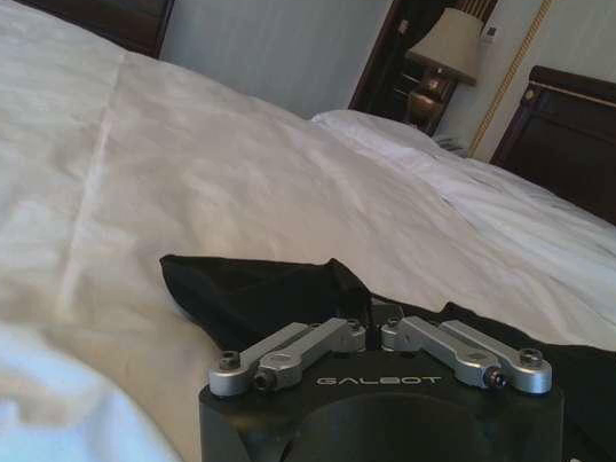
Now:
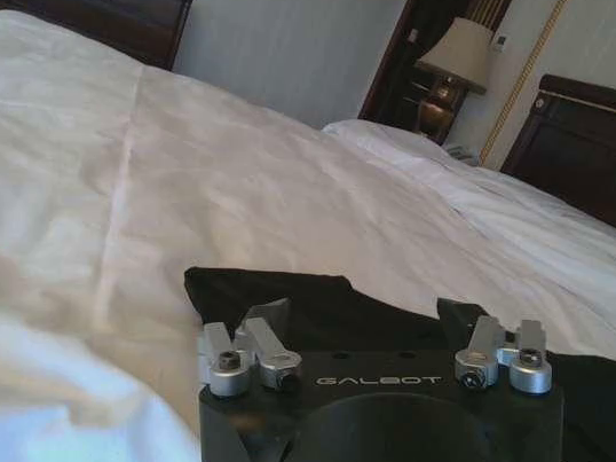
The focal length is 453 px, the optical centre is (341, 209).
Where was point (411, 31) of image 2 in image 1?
[401, 22]
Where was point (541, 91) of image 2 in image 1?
[531, 82]
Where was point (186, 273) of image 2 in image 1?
[161, 261]
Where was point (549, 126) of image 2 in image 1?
[538, 118]
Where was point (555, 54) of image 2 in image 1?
[546, 45]
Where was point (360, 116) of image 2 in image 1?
[349, 106]
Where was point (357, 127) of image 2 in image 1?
[347, 118]
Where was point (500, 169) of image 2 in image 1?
[490, 160]
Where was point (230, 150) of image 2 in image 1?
[214, 137]
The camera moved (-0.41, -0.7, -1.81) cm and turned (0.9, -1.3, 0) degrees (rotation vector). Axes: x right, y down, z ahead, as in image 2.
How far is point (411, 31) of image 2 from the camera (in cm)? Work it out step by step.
In image 1: (401, 22)
Lens distortion: small
Corrected for the turn = (401, 22) rotated by (-0.9, 1.3, 0) degrees = (411, 30)
Parallax in y = 30 - 31 = -1 px, too small to triangulate
Estimated depth ≈ 355.8 cm
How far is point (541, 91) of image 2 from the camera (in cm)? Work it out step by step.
In image 1: (531, 82)
Lens distortion: small
Corrected for the turn = (531, 82) rotated by (-0.9, 1.3, 0) degrees = (542, 88)
Parallax in y = 88 - 91 = -3 px, too small to triangulate
Estimated depth ≈ 220.0 cm
